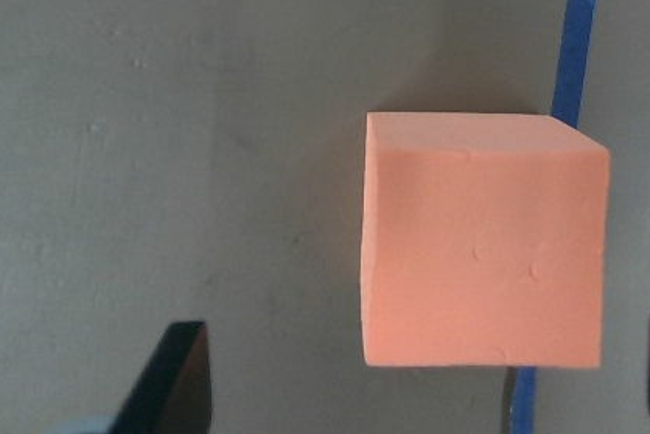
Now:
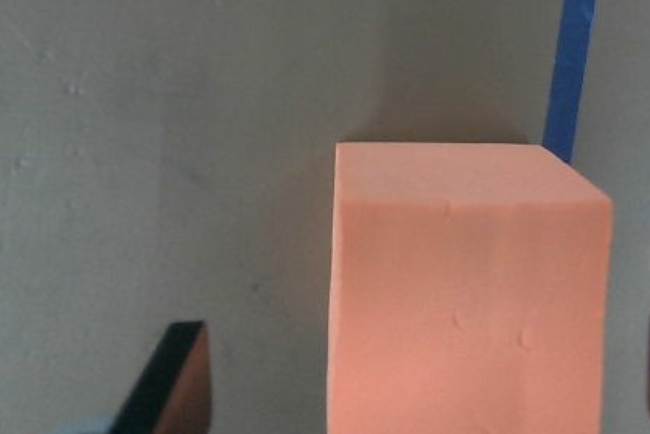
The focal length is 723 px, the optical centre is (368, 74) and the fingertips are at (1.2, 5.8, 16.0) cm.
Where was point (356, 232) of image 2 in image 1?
[389, 175]
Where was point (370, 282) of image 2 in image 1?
[401, 219]
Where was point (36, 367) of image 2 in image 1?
[102, 310]
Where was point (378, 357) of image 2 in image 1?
[408, 284]
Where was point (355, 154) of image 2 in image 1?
[385, 120]
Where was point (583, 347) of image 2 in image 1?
[585, 279]
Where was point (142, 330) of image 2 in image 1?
[195, 278]
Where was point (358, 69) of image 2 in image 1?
[386, 47]
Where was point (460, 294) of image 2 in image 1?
[479, 231]
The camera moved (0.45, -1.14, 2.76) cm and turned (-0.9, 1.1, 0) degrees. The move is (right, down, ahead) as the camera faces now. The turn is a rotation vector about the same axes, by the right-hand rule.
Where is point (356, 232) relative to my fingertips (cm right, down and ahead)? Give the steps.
In image 1: (389, 175)
Lens distortion: small
Corrected for the turn = (389, 175) rotated by (0.9, -1.1, 0) degrees = (375, 163)
Parallax in y = 163 - 232 = -69 px
Pixels from centre = 163 - 74 = 89 px
Depth = (focal length × move down - pixels from centre × move ahead) / parallax = (723 × (-1.14) - 89 × 2.76) / (-69) = (-824.22 - 245.64) / (-69) = -1069.86 / (-69) = 15.5 cm
Right of the camera = (x - centre x) × depth / focal length = (356 - 368) × 15.5 / 723 = -0.3 cm
Down from the camera = (y - centre y) × depth / focal length = (232 - 74) × 15.5 / 723 = 3.4 cm
Offset = (right, down, depth) - fingertips = (-0.3, 3.4, 15.5) - (1.2, 5.8, 16.0) = (-1.5, -2.4, -0.5) cm
Between the fingers? no
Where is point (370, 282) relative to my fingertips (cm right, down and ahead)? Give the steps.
In image 1: (401, 219)
Lens distortion: small
Corrected for the turn = (401, 219) rotated by (0.9, -1.1, 0) degrees = (387, 207)
Parallax in y = 207 - 282 = -75 px
Pixels from centre = 207 - 74 = 133 px
Depth = (focal length × move down - pixels from centre × move ahead) / parallax = (723 × (-1.14) - 133 × 2.76) / (-75) = (-824.22 - 367.08) / (-75) = -1191.3 / (-75) = 15.9 cm
Right of the camera = (x - centre x) × depth / focal length = (370 - 368) × 15.9 / 723 = 0.0 cm
Down from the camera = (y - centre y) × depth / focal length = (282 - 74) × 15.9 / 723 = 4.6 cm
Offset = (right, down, depth) - fingertips = (0.0, 4.6, 15.9) - (1.2, 5.8, 16.0) = (-1.2, -1.2, -0.1) cm
Between the fingers? maybe
